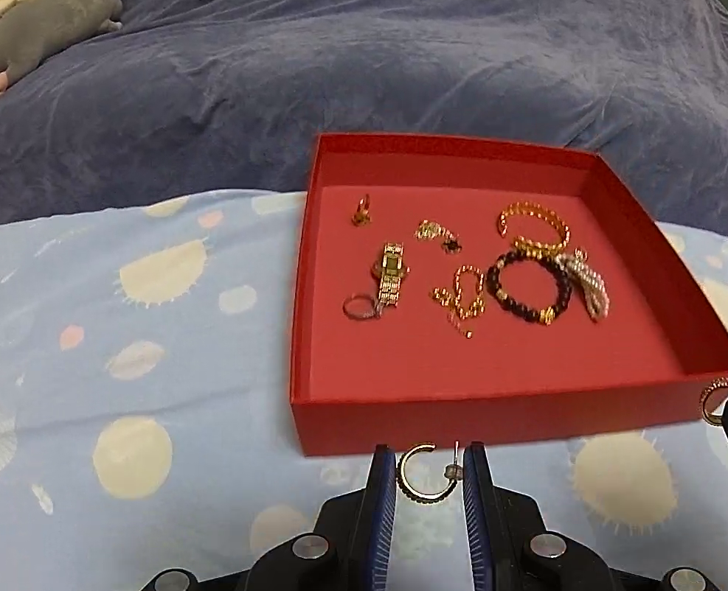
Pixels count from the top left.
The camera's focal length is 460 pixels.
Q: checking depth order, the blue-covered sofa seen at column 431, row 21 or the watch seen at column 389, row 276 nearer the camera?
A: watch
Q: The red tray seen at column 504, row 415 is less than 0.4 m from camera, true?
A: Yes
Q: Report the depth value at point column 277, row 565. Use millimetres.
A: 71
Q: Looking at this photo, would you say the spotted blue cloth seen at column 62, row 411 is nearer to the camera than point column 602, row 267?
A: Yes
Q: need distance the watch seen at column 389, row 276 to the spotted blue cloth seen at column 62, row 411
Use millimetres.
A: 212
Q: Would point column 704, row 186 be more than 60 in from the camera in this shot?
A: No
